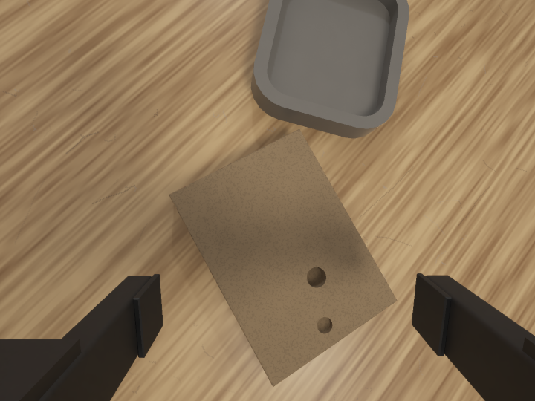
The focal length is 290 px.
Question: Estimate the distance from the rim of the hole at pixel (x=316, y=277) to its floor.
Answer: Around 0.3 in

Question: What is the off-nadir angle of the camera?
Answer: Around 11 deg

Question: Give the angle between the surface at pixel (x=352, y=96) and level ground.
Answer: Around 0 deg

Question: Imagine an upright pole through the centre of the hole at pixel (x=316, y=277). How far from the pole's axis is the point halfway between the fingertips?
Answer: Around 1.0 in

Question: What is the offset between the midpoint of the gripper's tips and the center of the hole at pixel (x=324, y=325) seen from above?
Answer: Around 1.5 in

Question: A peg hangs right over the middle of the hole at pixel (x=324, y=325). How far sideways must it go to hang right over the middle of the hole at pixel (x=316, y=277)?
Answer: Around 1.0 in

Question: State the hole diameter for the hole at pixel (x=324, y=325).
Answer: Around 0.4 in

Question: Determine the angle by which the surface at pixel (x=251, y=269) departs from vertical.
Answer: Around 90 deg

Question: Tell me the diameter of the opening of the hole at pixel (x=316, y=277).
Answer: Around 0.5 in

